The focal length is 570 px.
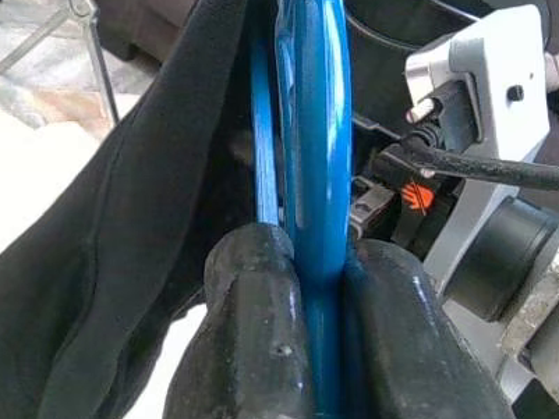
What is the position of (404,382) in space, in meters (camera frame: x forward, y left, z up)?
(0.061, -0.013, -0.018)

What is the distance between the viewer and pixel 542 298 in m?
0.185

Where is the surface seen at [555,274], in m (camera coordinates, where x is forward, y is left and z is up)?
(0.179, -0.086, -0.021)

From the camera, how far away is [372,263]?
0.256ft

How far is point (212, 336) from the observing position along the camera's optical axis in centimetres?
6.6

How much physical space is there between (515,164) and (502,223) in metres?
0.052

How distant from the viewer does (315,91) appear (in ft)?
0.254

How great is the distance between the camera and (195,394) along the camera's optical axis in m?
0.062

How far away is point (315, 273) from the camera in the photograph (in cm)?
8.1

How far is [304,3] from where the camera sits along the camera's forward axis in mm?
81

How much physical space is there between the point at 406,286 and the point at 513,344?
0.479ft

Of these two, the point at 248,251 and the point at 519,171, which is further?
the point at 519,171

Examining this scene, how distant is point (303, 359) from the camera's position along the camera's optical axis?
0.206 ft

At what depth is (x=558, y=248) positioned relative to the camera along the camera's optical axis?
0.597 feet

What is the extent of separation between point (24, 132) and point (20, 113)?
6.7 centimetres

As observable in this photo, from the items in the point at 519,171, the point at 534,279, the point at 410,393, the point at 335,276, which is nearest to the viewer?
the point at 410,393

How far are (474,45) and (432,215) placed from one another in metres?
0.055

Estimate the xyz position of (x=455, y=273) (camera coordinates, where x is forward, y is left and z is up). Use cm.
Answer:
(19.6, -6.0, -2.2)

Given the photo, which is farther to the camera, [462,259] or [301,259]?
[462,259]

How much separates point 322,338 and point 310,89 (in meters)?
0.034

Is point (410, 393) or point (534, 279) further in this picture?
point (534, 279)

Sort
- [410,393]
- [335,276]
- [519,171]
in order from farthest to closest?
1. [519,171]
2. [335,276]
3. [410,393]
